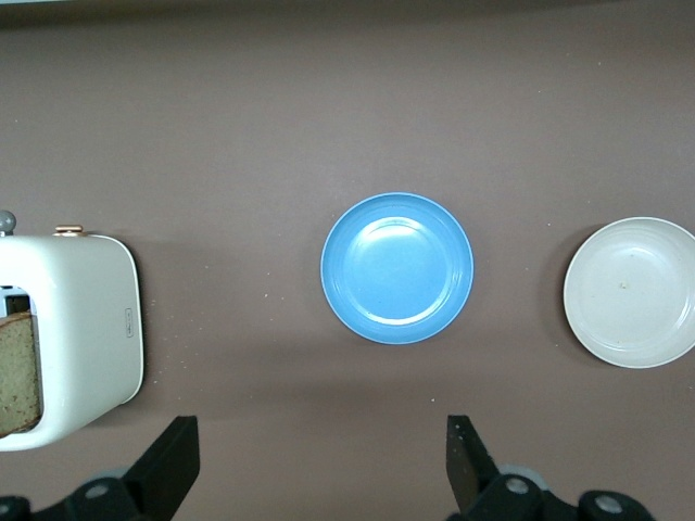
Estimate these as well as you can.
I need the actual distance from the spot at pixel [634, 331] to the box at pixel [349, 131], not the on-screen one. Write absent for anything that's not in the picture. absent
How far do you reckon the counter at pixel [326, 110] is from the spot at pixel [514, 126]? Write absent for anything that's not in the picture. approx. 25 cm
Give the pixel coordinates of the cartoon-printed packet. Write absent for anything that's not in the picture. absent
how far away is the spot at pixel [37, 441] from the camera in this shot approx. 43 cm
